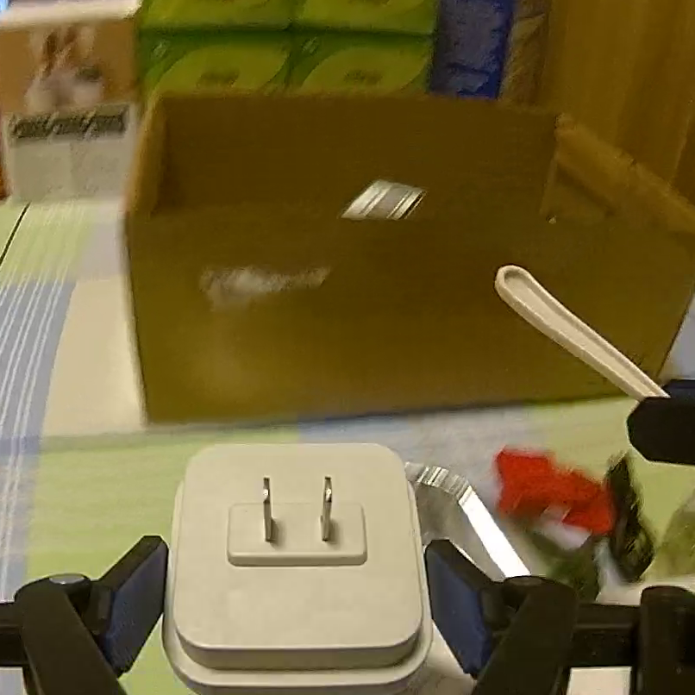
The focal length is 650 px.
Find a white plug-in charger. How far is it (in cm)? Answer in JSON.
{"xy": [294, 568], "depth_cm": 13.5}
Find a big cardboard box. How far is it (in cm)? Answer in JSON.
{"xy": [270, 307], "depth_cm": 31.6}
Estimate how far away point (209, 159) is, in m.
0.469
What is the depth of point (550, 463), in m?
0.326
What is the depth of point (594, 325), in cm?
35.5
